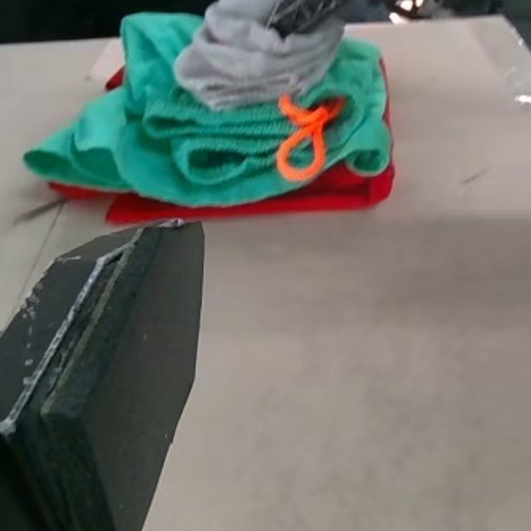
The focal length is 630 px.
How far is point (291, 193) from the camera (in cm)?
40.4
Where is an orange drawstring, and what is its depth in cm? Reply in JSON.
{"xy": [310, 120], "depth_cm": 38.5}
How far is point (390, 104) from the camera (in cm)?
51.3
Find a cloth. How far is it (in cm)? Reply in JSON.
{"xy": [237, 64], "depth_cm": 38.3}
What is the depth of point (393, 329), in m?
0.32
